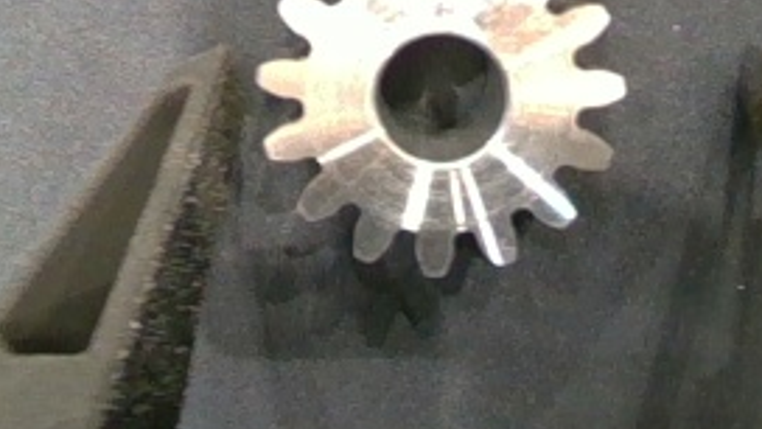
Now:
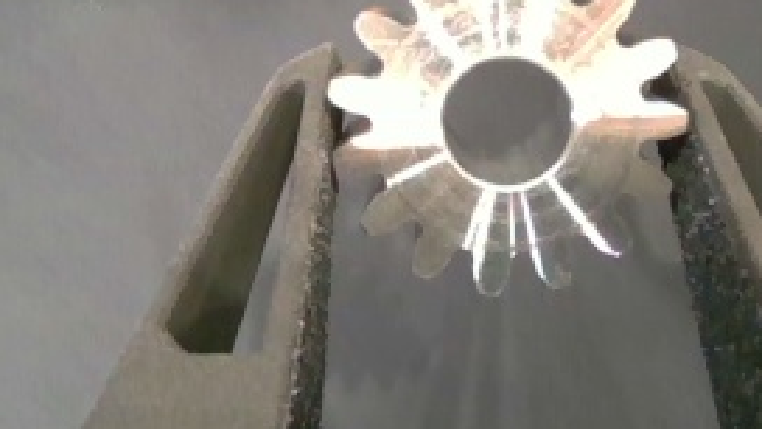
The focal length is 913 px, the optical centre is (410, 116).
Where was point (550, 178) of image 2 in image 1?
moved
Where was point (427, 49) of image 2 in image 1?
moved
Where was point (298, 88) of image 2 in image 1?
on the gripper
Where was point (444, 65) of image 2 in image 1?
moved
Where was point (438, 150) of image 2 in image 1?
moved
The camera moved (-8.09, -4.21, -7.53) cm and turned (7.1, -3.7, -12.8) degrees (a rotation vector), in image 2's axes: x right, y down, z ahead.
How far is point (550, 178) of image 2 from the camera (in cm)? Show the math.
Same point in image 1: it moved, so can't triangulate
Depth ≈ 10.3 cm
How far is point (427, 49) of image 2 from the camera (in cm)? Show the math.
Same point in image 1: it moved, so can't triangulate
Depth ≈ 10.4 cm
